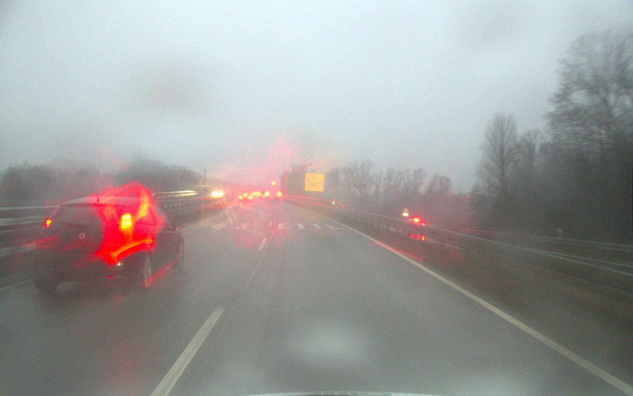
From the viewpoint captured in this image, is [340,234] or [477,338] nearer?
[477,338]

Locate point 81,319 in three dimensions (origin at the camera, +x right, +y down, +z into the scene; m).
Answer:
(-2.94, 1.46, 6.54)

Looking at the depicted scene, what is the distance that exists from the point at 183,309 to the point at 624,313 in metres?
5.88

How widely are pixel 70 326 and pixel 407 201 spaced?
231 feet

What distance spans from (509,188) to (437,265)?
51970 mm

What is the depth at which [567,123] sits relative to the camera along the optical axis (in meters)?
38.5

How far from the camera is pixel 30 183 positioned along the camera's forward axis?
662 cm

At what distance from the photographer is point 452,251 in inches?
567

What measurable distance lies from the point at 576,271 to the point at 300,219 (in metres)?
62.8

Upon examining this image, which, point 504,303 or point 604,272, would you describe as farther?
point 504,303

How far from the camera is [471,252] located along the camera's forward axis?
13.3 m

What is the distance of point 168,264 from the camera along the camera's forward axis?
31.6ft

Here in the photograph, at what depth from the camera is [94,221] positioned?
6957mm

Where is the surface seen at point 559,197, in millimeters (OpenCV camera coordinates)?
(20872, 254, 46676)

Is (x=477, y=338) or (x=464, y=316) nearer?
(x=477, y=338)

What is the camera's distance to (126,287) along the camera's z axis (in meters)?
7.07

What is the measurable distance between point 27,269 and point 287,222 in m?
62.9

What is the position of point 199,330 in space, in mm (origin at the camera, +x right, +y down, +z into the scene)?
(-1398, 1472, 6081)

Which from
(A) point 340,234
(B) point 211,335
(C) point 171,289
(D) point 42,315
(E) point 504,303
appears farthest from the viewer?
(A) point 340,234

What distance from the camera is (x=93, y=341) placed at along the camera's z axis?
6.18m

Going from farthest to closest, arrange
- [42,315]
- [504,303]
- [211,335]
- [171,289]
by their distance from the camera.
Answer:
[171,289] > [504,303] > [42,315] > [211,335]

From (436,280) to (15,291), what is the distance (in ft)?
22.5

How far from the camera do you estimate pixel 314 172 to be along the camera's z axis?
69.5 metres
